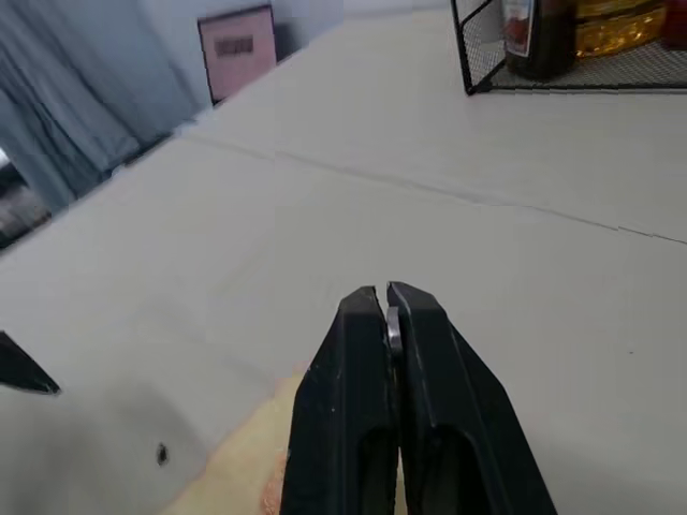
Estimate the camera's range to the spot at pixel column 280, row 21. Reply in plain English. The distance from the camera to the spot at pixel column 280, row 21 comes out to 902 mm.
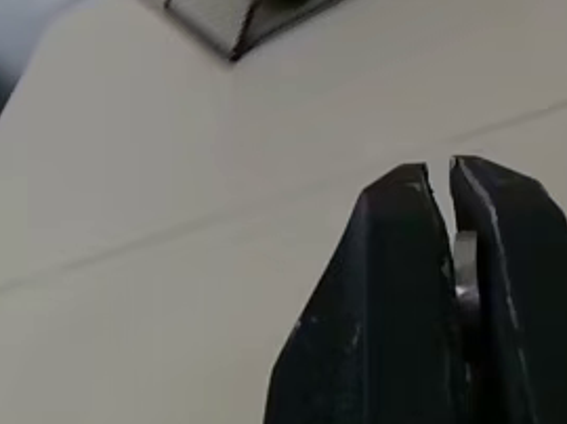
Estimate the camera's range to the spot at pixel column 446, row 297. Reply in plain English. The distance from the camera to the spot at pixel column 446, row 297 comes out to 71 mm.
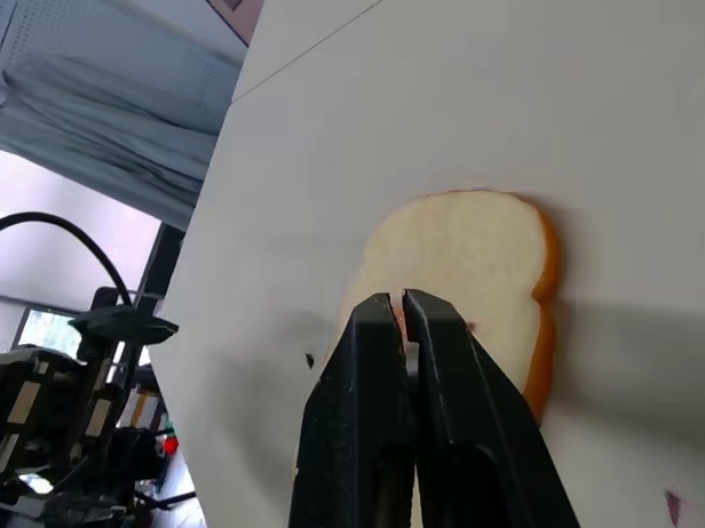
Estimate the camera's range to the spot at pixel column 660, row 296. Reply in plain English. The distance from the camera to the spot at pixel column 660, row 296 comes out to 115 mm.
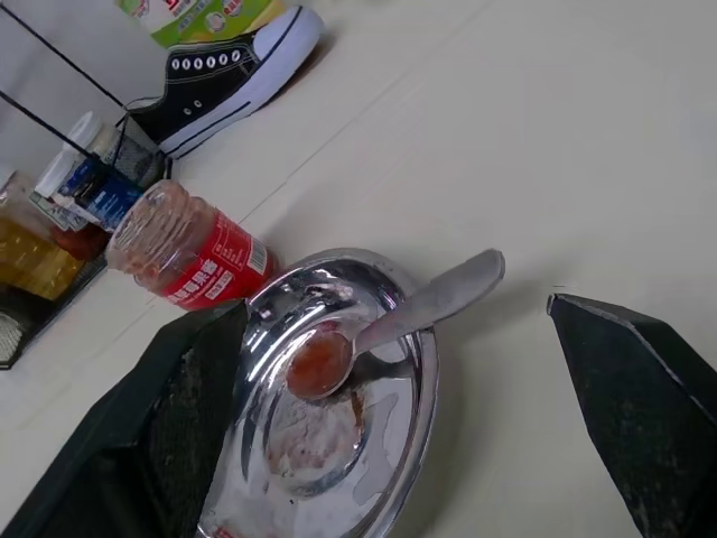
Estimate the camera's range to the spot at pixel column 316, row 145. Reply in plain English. The distance from the camera to the spot at pixel column 316, row 145 comes out to 342 mm.
